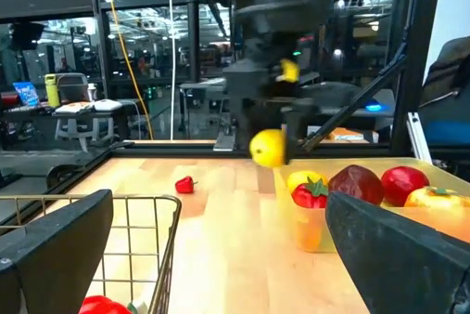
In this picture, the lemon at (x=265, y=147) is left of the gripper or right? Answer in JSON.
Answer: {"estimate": "right"}
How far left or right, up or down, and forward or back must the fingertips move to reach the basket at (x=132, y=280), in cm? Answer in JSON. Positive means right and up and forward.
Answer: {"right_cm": -8.3, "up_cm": -19.9, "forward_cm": 17.2}
